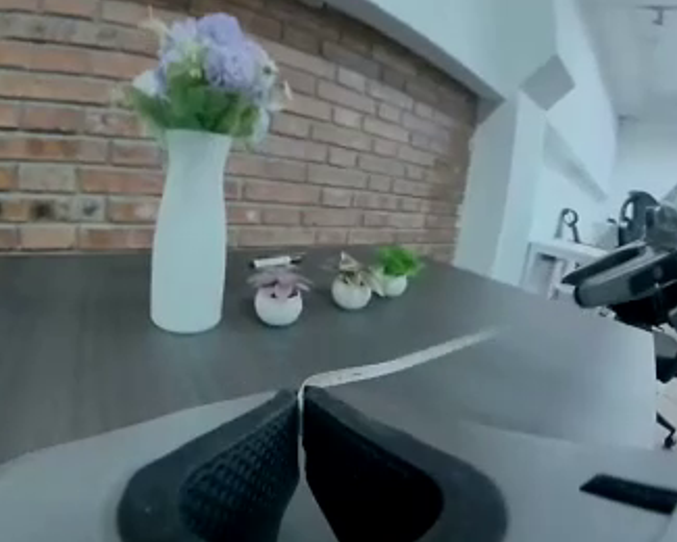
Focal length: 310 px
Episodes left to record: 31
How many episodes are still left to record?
There are 31 episodes left to record.
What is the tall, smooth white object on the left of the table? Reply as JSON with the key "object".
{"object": "vase"}
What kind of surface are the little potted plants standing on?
They are standing on a dark grey tabletop.
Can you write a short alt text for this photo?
A robot gripper reaches over a dark table with flowers and small potted plants in front of a brick wall.
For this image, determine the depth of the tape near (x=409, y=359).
Close to 38.9 centimeters.
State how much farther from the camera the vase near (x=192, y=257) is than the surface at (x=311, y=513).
Looks like 14.8 centimeters.
